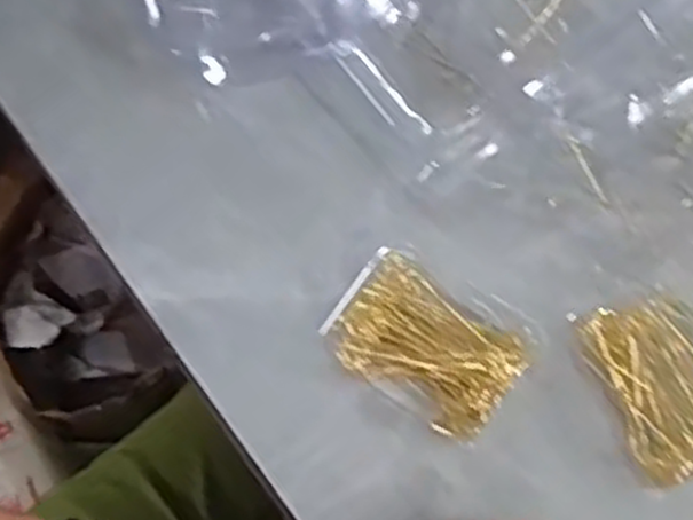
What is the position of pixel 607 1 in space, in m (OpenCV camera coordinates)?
(0.124, -0.122, 0.424)

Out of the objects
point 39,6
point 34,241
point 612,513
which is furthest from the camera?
point 34,241

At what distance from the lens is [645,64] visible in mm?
414

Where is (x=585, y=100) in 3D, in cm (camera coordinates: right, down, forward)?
(11.0, -7.4, 41.3)

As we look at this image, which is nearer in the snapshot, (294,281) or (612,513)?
(612,513)

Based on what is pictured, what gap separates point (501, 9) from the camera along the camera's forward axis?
1.419 feet

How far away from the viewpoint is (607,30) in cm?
42.1

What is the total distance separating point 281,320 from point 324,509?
0.081 m

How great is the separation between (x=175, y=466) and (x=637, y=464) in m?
0.304

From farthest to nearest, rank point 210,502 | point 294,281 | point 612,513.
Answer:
point 210,502, point 294,281, point 612,513

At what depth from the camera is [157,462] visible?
0.564 meters

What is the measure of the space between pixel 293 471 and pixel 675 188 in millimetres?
206

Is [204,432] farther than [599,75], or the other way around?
[204,432]

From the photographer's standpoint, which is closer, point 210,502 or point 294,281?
point 294,281

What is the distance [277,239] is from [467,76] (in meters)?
0.119

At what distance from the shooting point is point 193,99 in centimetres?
43.6

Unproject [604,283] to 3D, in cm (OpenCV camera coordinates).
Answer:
(11.0, 1.0, 38.3)

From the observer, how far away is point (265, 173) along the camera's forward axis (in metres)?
0.420

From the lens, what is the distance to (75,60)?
0.454m

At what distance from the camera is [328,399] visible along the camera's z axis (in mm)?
376

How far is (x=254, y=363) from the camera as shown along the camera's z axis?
14.96 inches
